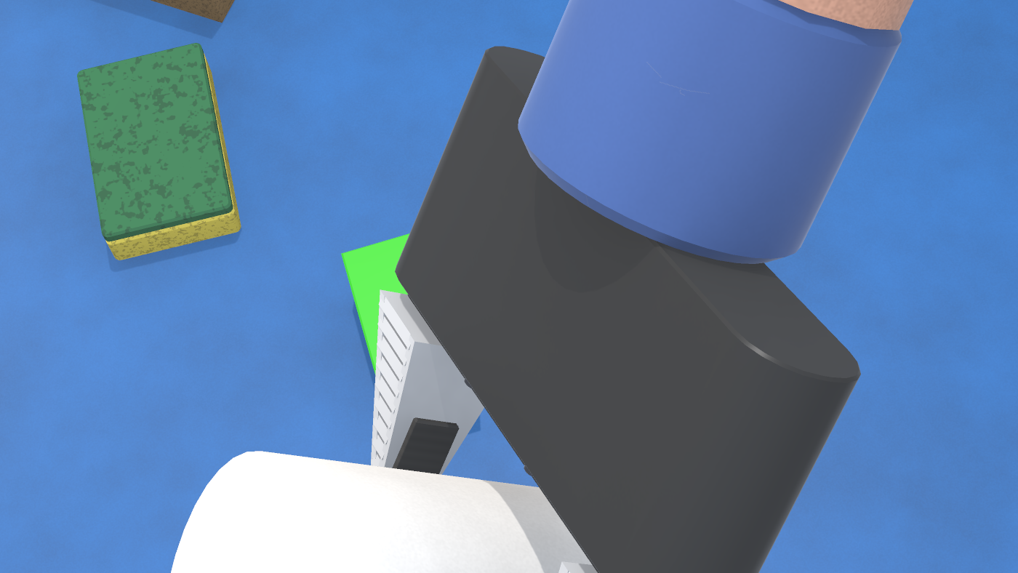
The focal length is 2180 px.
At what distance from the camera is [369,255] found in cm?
90.7

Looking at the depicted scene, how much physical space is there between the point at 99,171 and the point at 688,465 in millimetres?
600

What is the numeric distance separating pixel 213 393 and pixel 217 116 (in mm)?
130

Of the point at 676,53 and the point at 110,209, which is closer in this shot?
the point at 676,53

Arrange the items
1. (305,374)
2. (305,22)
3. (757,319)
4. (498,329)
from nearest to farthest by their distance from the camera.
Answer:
(757,319) < (498,329) < (305,374) < (305,22)

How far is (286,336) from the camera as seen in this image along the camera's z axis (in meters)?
0.938

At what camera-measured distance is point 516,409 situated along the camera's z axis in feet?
1.485

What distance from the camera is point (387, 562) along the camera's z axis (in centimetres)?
44.4

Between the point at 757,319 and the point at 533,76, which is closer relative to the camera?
the point at 757,319

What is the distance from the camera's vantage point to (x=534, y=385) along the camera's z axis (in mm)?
448

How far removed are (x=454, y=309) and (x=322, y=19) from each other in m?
0.550

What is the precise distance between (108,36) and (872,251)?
1.206ft

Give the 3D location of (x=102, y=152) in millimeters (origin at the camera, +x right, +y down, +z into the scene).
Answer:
(-179, -59, 959)

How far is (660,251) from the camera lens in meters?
0.417

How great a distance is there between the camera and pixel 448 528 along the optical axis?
1.506 ft

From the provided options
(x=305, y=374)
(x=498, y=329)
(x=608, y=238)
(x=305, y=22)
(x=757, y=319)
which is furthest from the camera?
(x=305, y=22)

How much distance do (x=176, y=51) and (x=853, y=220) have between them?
0.311 m

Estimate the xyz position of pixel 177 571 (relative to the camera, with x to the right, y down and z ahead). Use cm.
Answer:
(-7.5, 6.5, 49.5)

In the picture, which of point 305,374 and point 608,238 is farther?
point 305,374

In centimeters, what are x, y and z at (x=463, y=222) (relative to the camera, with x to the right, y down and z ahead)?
(-1.0, -1.4, 48.4)

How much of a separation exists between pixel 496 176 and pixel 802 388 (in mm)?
110

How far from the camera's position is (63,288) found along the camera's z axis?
37.74 inches

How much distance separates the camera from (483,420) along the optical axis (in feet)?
2.993
